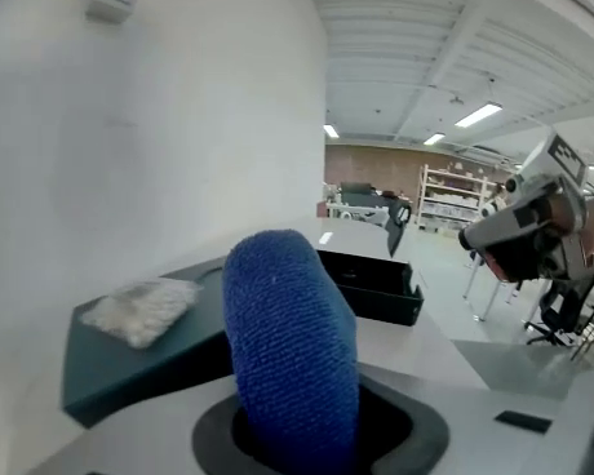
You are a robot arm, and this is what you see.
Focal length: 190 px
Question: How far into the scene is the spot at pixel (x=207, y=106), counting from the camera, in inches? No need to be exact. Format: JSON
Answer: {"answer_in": 20}

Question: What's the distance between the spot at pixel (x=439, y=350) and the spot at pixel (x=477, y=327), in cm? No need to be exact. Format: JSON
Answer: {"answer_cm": 231}

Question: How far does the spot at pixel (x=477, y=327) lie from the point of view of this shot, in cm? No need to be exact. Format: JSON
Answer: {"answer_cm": 146}

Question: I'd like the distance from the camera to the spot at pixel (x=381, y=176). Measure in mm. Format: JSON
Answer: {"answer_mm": 5099}

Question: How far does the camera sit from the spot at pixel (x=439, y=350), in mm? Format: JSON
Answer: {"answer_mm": 181}

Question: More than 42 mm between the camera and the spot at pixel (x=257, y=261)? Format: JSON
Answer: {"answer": true}

